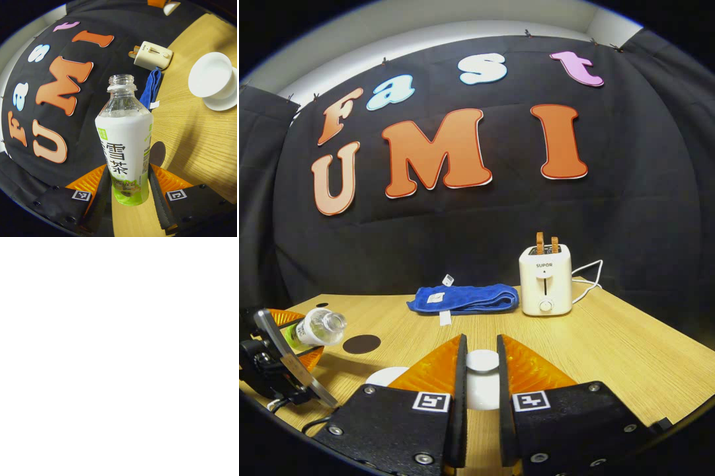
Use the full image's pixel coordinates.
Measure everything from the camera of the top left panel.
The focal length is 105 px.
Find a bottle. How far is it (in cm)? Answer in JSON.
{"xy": [125, 145], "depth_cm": 8.5}
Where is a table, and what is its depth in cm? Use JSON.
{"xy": [214, 145], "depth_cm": 10.2}
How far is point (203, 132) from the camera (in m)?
0.13
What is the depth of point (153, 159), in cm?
25.4
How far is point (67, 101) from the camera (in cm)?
49.2
